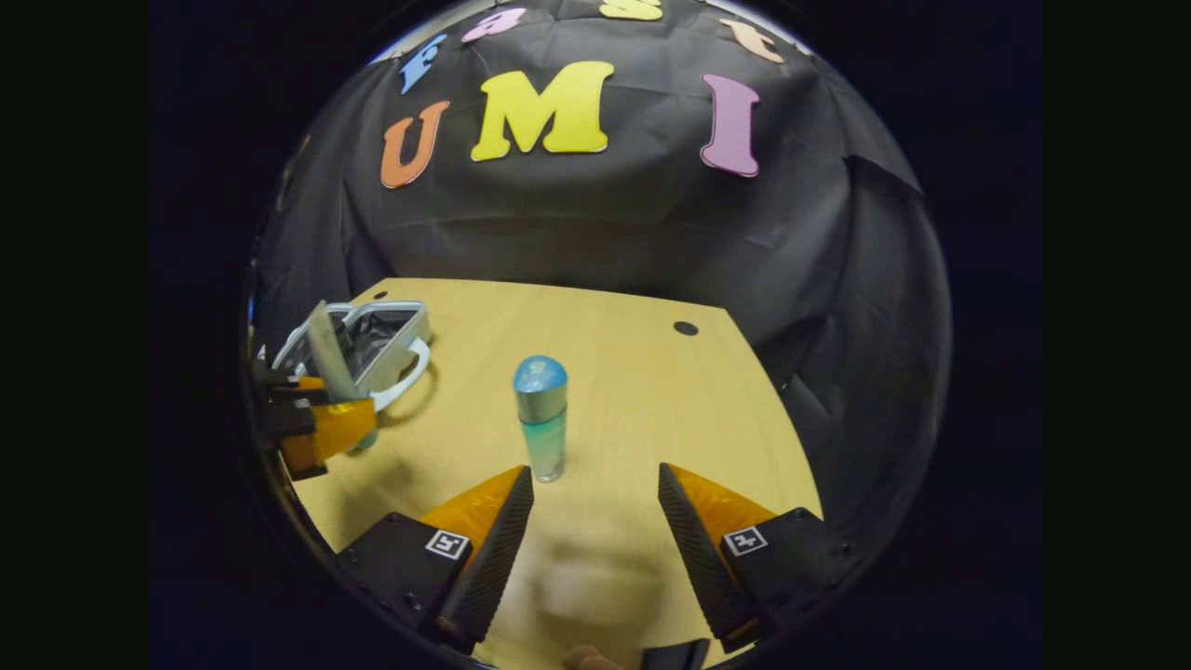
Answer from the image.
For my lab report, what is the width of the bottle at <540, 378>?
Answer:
3.6 cm
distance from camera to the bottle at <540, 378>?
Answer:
20.2 cm
